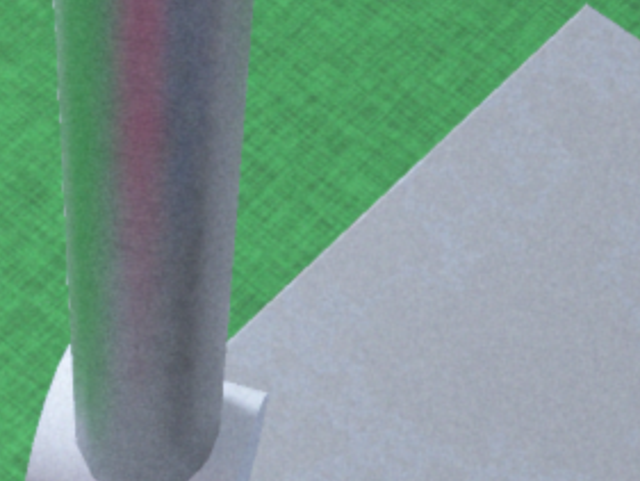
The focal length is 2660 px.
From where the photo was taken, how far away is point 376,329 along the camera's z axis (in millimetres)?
1128

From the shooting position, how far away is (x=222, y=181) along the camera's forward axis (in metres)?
0.725

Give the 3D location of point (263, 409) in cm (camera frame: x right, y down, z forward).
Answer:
(-2.0, 6.0, 94.7)

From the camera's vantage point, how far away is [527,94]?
120.8 cm

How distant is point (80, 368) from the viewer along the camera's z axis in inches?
33.23

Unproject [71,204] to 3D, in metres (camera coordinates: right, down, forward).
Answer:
(-0.070, -0.010, 0.745)

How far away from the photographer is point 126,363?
2.669 ft

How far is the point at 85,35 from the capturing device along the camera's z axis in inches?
25.53

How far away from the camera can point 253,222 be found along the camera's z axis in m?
2.138

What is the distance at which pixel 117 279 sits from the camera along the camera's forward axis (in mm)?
761

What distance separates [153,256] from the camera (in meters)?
0.745
